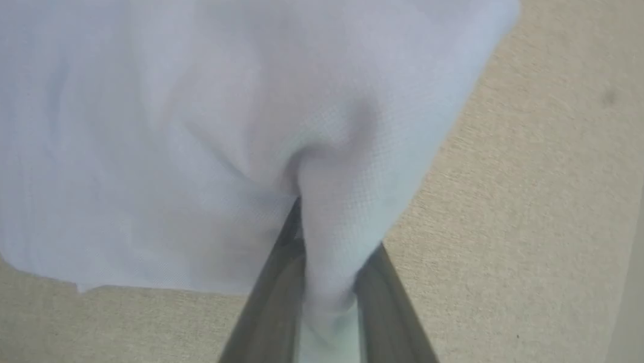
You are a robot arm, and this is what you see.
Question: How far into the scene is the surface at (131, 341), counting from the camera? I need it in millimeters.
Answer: 198 millimeters.

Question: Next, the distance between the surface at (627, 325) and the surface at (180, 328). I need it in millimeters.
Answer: About 394 millimeters, straight-line.

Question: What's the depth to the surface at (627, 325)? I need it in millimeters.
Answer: Maybe 274 millimeters.

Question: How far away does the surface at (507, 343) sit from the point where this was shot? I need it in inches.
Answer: Around 9.7 inches.

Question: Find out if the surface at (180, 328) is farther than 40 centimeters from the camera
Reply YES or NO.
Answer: NO.

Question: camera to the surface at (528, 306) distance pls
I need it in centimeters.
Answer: The surface at (528, 306) sits about 24.8 centimeters away.

